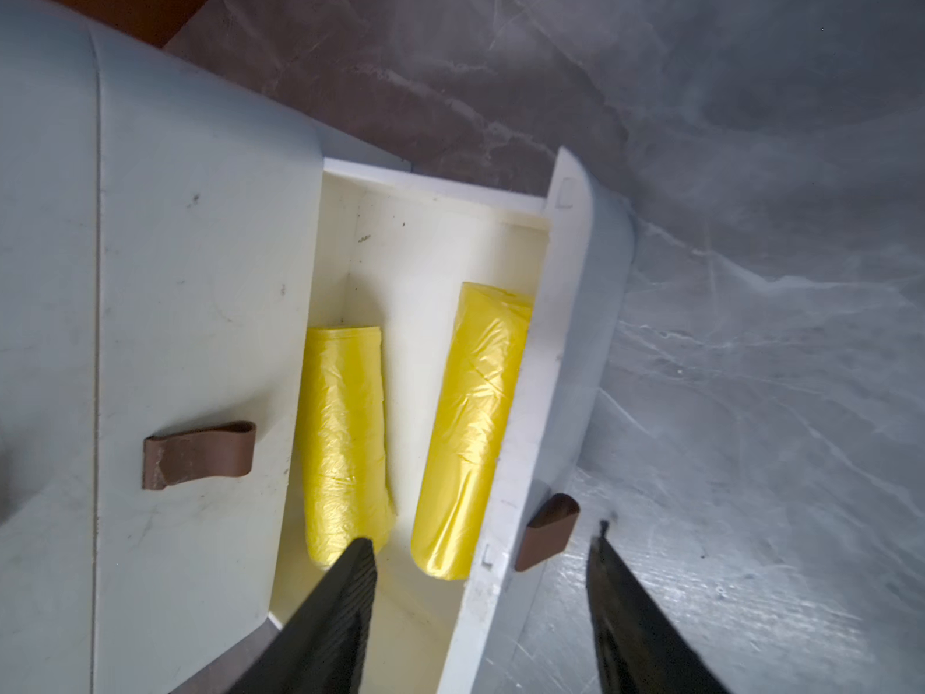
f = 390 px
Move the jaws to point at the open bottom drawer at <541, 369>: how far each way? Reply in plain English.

Slide 0.7 in right and 1.0 in up.

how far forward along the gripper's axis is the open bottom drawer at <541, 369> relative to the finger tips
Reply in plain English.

About 1.7 in along the axis.

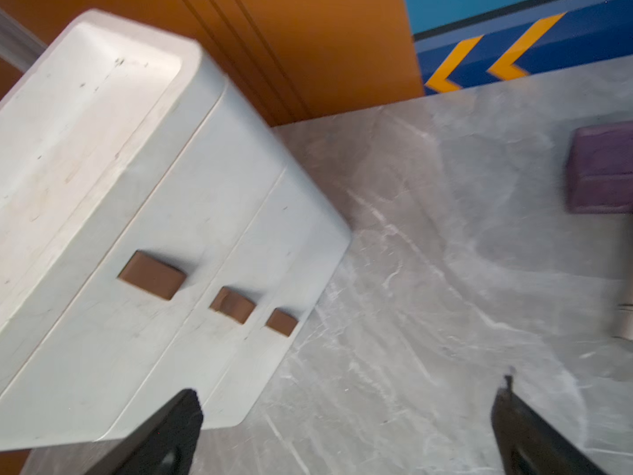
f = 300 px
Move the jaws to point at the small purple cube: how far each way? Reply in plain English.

Slide 8.8 in right and 1.0 in up.

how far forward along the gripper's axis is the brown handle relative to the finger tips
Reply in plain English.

About 4.1 in along the axis.

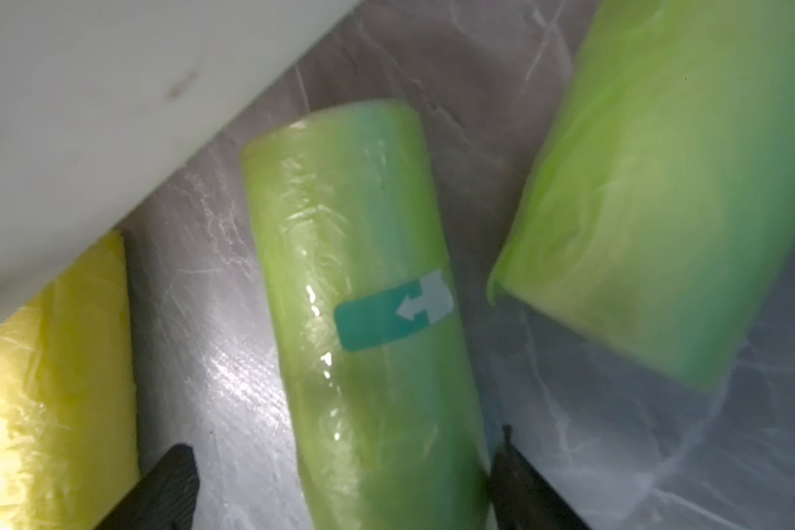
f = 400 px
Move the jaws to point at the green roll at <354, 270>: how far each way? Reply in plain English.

Slide 0.1 in right and 1.7 in up.

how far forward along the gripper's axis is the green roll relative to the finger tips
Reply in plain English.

About 0.5 in along the axis.

